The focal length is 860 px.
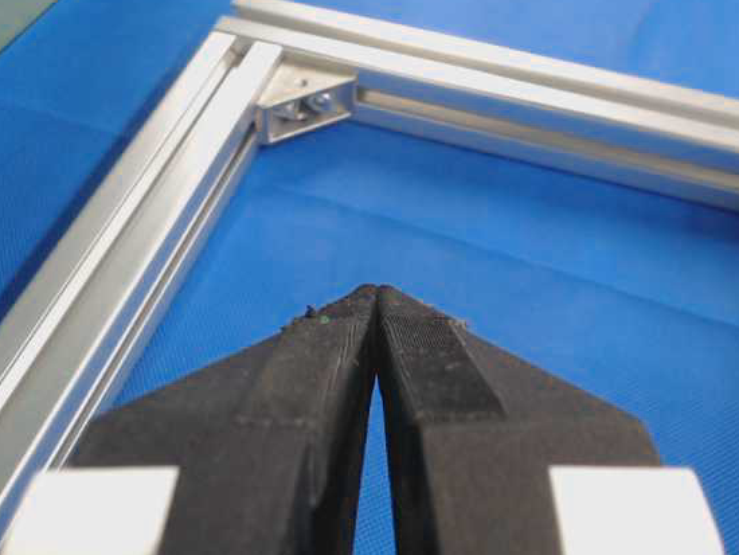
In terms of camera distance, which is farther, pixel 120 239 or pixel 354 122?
pixel 354 122

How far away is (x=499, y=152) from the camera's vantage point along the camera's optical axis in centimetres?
33.1

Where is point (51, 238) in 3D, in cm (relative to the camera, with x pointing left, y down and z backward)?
(11.0, -1.4, -29.6)

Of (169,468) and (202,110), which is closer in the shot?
(169,468)

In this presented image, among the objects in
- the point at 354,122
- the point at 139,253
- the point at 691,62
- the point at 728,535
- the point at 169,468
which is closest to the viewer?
the point at 169,468

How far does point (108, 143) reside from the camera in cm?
32.8

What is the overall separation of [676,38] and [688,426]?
0.209 metres

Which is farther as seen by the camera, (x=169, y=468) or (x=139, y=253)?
(x=139, y=253)

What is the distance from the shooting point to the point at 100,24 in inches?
14.84

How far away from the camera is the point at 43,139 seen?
32.8cm

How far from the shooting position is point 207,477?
6.9 cm

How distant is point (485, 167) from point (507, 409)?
0.253 metres

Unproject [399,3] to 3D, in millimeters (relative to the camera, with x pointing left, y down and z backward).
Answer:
(-14, -128, -399)

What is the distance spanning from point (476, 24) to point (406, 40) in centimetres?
6.9

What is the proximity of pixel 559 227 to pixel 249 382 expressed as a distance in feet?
0.772

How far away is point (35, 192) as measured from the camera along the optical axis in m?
0.309

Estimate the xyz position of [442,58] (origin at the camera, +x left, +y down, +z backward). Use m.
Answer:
(-0.028, -0.085, -0.332)

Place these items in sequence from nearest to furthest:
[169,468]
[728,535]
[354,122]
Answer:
[169,468]
[728,535]
[354,122]

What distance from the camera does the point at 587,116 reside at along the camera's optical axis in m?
0.305

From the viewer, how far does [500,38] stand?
15.14 inches

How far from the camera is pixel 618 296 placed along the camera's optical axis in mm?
290

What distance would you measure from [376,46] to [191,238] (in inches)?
4.48

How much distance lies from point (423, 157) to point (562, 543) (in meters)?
0.275
